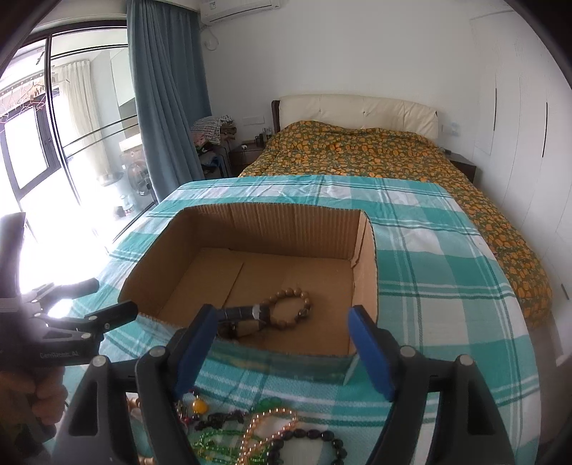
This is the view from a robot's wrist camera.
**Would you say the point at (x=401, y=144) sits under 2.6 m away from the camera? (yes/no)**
yes

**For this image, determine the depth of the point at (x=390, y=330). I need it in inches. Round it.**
approximately 9 in

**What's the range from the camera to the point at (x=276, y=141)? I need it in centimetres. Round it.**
approximately 190 cm

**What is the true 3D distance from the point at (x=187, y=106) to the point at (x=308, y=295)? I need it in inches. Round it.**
approximately 97 in

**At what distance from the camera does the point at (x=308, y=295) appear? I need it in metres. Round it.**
approximately 0.29 m

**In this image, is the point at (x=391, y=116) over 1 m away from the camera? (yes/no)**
yes

